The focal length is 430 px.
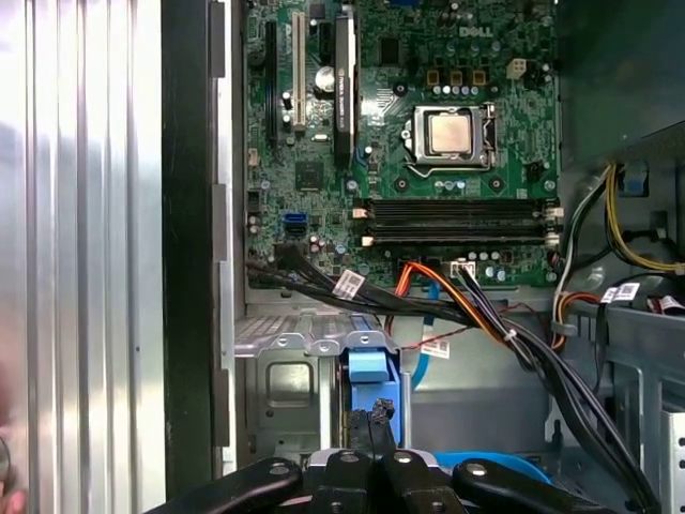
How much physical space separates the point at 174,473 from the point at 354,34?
253mm

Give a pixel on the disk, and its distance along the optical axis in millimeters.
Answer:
(368,371), 183 millimeters

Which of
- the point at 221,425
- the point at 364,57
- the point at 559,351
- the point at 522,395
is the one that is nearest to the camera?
the point at 221,425

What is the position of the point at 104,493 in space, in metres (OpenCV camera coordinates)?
(-0.191, 0.186, 0.338)

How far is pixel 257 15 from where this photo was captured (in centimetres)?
32.5

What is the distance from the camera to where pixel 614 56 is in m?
0.278

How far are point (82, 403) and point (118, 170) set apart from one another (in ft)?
0.620

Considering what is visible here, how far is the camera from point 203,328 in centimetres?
16.7

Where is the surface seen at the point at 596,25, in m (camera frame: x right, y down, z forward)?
(0.180, -0.168, 0.296)

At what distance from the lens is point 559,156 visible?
34.3 centimetres

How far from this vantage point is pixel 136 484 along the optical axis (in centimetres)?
33.9

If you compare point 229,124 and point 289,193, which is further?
point 289,193

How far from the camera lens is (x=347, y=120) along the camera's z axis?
258mm

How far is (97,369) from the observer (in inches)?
13.30

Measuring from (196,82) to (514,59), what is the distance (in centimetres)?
26.9

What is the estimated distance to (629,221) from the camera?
0.345 metres

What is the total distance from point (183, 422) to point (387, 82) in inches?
10.95

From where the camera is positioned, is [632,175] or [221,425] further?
[632,175]
